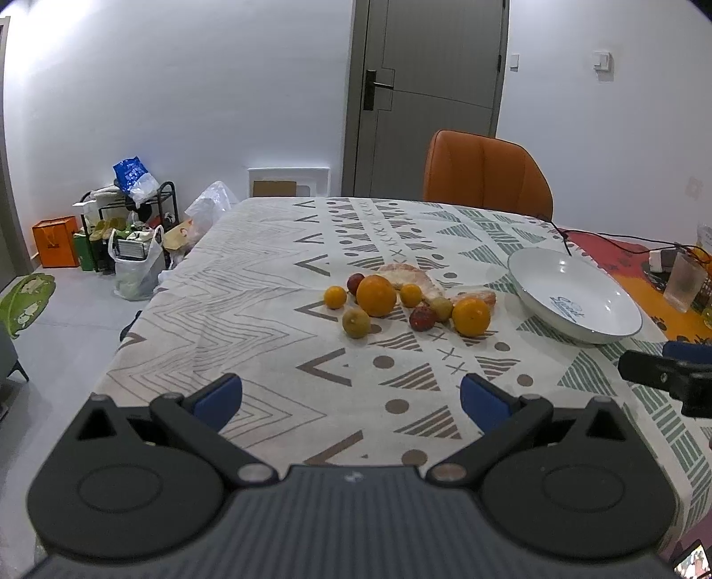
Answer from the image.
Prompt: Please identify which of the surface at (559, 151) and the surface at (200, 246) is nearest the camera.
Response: The surface at (200, 246).

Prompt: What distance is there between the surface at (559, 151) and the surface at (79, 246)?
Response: ~2741 millimeters.

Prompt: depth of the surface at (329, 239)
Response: ~477 millimeters.

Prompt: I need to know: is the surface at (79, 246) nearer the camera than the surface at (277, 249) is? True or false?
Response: False.

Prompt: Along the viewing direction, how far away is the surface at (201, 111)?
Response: ~1473 millimeters.

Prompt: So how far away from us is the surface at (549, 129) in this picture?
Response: ~1194 millimeters.

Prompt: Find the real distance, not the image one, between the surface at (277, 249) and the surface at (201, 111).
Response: ~1586 millimeters.

